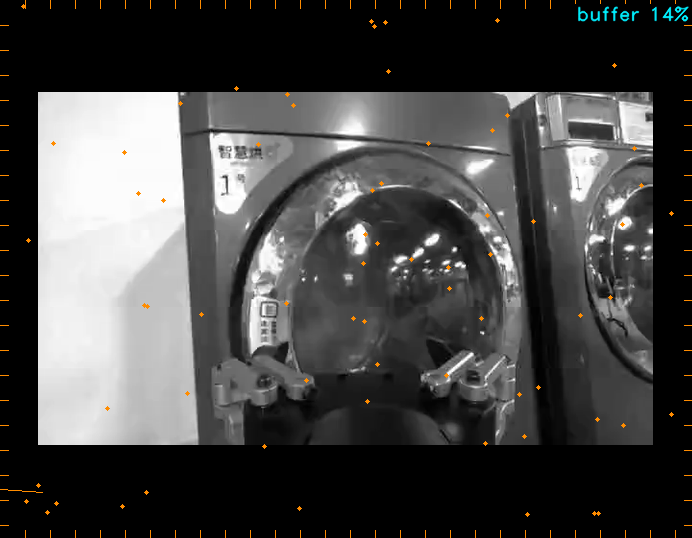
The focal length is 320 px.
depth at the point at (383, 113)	56.1 centimeters
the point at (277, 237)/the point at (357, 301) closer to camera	The point at (277, 237)
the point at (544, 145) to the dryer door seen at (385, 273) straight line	49.5 centimeters
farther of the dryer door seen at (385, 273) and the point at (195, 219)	The dryer door seen at (385, 273)
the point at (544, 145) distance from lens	71.3 centimeters
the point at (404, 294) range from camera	59.5 centimeters
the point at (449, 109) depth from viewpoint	61.8 centimeters
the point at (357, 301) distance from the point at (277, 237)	18.5 centimeters
